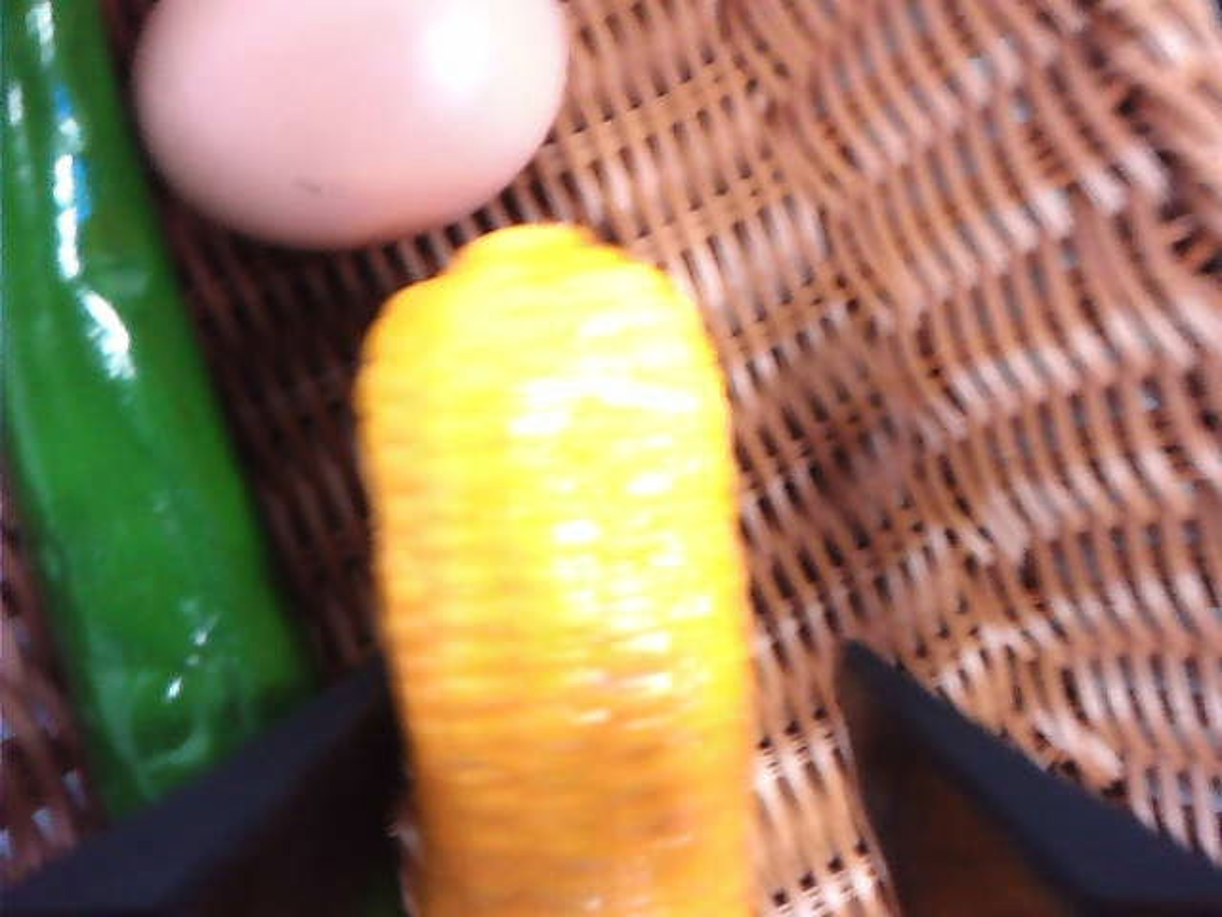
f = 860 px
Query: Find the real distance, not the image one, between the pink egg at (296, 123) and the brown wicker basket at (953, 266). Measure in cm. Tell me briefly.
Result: It's about 10.0 centimeters.
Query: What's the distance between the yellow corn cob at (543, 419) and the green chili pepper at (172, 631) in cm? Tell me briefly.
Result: 6.0 centimeters or so.
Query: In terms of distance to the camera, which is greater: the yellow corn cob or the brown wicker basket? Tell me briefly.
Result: It would be the brown wicker basket.
